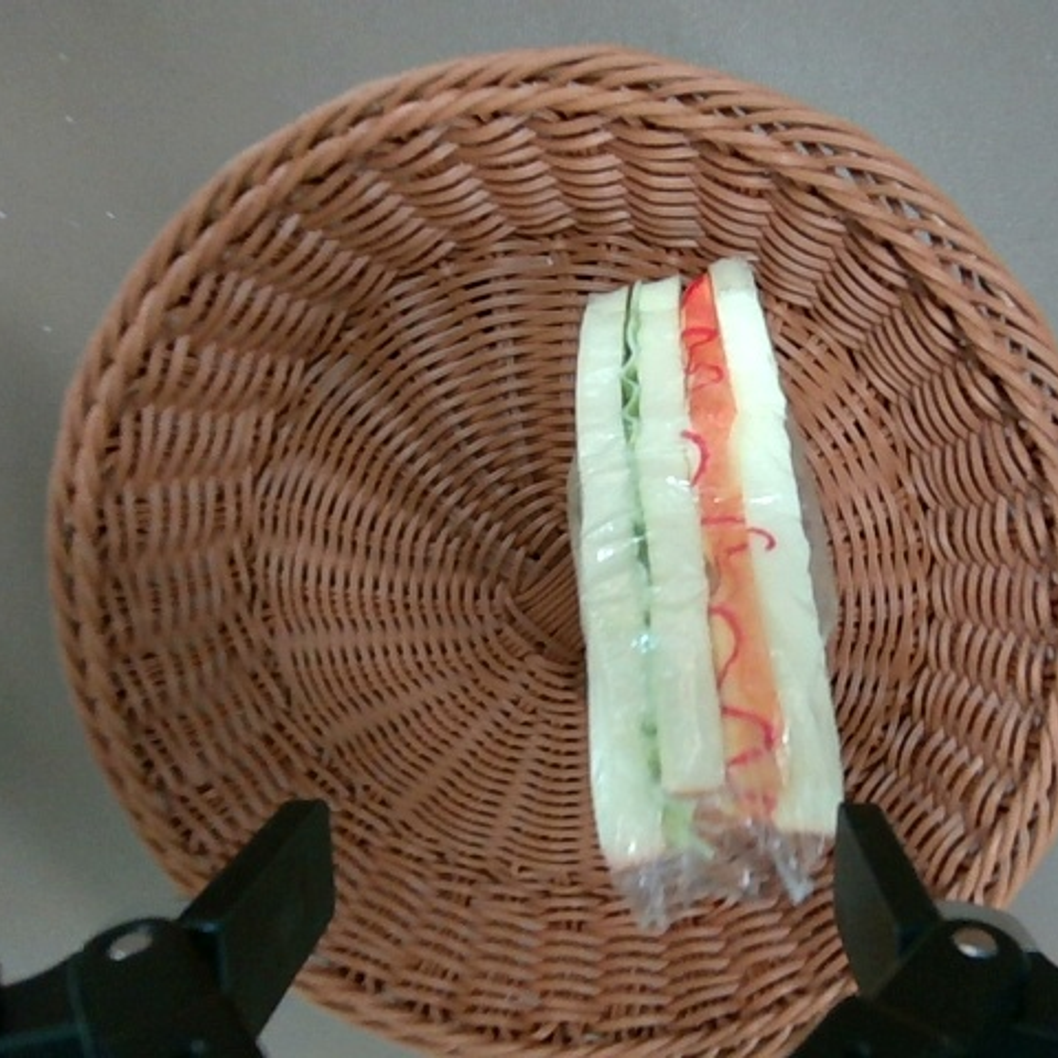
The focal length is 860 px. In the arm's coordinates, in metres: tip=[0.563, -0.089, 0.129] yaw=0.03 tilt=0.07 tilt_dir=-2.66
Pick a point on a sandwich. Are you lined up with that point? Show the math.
Sandwich: pixel (704, 598)
Spot straight below the gripper: (590, 814)
Error right in the picture ≈ 0.021 m
Error up in the picture ≈ 0.039 m
Picture right, in the arm's axes = (cos(yaw), sin(yaw)) = (cos(0.03), sin(0.03)) = (1.000, 0.030)
Picture up, in the arm's axes = (-sin(yaw), cos(yaw)) = (-0.030, 1.000)
Move = error right × picture right + error up × picture up = 0.021 × (1.000, 0.030) + 0.039 × (-0.030, 1.000) = (0.020, 0.040) m
Target = tip + move = (0.563, -0.089) + (0.020, 0.040) = (0.583, -0.049) m
Length of the move = √(0.020² + 0.040²) = 0.045 m
Lined up (within 0.02 m)? 0.045 ≥ 0.02, so no
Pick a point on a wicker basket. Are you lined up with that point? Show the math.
Wicker basket: pixel (294, 554)
Spot straight below the gripper: (590, 814)
Error right in the picture ≈ -0.112 m
Error up in the picture ≈ 0.025 m
Picture right, in the arm's axes = (cos(yaw), sin(yaw)) = (cos(0.03), sin(0.03)) = (1.000, 0.030)
Picture up, in the arm's axes = (-sin(yaw), cos(yaw)) = (-0.030, 1.000)
Move = error right × picture right + error up × picture up = -0.112 × (1.000, 0.030) + 0.025 × (-0.030, 1.000) = (-0.113, 0.022) m
Target = tip + move = (0.563, -0.089) + (-0.113, 0.022) = (0.450, -0.067) m
Length of the move = √((-0.113)² + 0.022²) = 0.115 m
Lined up (within 0.02 m)? 0.115 ≥ 0.02, so no
